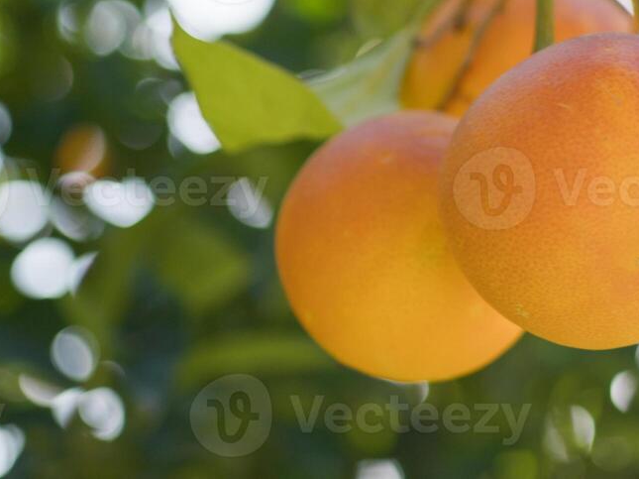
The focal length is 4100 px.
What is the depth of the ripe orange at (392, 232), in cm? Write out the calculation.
Edge pixels: (360, 122), (443, 382)
Real size ≈ 5.8 cm
Apparent size = √((443 − 360)² + (382 − 122)²) = 273 px
Depth = focal length × real size ÷ apparent size = 4100 × 5.8 ÷ 273 = 87.1 cm
